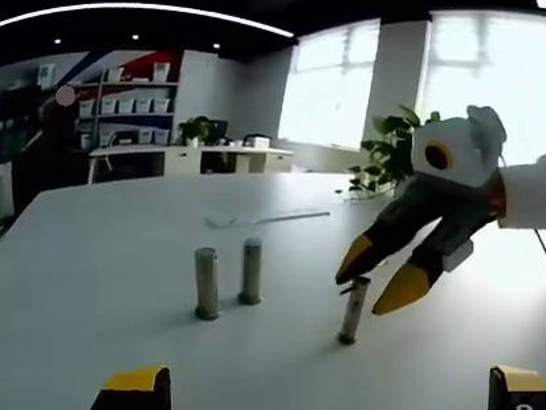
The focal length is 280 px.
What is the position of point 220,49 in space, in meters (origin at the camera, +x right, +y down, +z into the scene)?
(-1.150, -3.088, 4.926)

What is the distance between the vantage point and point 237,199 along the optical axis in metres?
0.72

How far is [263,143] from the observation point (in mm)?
3952

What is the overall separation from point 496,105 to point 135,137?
201.23 inches

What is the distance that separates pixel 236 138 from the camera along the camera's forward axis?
17.923 feet

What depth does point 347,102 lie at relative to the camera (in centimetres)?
335.5

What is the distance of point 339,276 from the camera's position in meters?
0.23

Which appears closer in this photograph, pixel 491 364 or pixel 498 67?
pixel 491 364

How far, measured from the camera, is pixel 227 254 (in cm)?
39.0

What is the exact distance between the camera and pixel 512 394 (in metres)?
0.05

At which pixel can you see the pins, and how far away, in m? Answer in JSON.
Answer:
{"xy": [208, 283], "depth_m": 0.238}

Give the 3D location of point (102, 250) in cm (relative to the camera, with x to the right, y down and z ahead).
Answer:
(-26.0, 5.5, 36.5)

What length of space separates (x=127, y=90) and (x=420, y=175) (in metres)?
5.32

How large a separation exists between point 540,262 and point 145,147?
3.36 m

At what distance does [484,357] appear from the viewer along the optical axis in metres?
0.19

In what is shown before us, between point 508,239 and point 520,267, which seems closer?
point 520,267

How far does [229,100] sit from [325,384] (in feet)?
18.63

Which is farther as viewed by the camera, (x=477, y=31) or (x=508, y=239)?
(x=477, y=31)
